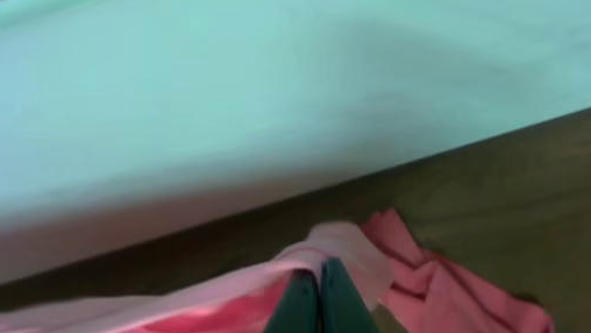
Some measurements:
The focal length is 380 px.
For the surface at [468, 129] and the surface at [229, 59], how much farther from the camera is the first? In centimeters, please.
14.7 cm.
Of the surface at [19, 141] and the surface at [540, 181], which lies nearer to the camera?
The surface at [19, 141].
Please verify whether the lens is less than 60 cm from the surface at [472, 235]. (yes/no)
Yes.
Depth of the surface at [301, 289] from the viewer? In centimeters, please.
7.7 cm.
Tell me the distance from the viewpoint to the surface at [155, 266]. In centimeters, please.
56.0 cm.
